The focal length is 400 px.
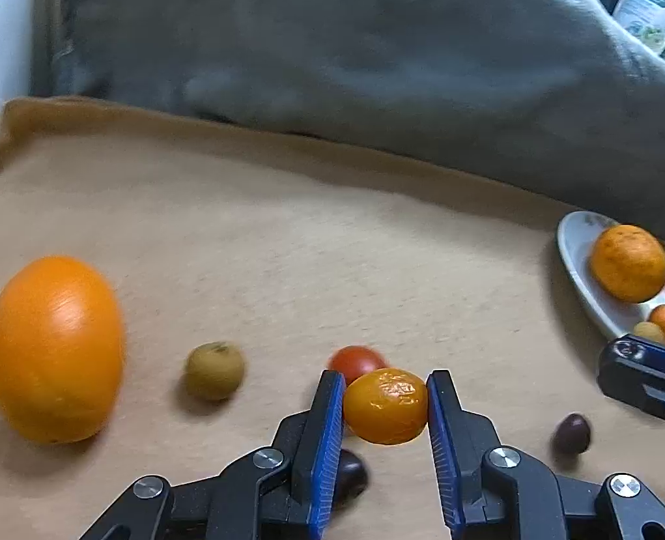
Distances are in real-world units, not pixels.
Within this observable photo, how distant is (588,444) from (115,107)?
1.204 ft

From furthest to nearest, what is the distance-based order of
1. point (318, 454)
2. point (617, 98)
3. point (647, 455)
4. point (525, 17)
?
point (617, 98) > point (525, 17) > point (647, 455) > point (318, 454)

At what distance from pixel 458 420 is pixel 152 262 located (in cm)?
17.5

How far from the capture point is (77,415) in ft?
0.375

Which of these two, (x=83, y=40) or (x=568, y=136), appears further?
(x=568, y=136)

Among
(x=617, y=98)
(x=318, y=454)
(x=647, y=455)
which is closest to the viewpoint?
(x=318, y=454)

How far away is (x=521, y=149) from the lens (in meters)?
0.273

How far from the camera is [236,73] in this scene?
24.9cm

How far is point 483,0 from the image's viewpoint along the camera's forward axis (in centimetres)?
20.6

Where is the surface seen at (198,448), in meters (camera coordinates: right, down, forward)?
(-0.057, 0.072, 0.147)

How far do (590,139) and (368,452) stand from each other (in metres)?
0.289

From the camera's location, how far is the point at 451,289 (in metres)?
0.240

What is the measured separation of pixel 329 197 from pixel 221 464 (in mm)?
179

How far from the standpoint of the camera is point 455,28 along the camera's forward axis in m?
0.220

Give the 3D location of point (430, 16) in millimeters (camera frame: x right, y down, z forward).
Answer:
(57, -164, 214)

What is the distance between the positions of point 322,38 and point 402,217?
0.134 metres

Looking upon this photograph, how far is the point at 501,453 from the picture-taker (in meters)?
0.073

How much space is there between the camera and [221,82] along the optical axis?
0.253 m

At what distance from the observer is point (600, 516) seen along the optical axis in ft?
0.176

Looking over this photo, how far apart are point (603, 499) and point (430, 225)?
233 mm

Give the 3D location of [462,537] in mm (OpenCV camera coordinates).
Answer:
(24, 52, 62)

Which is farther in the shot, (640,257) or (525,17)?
(640,257)
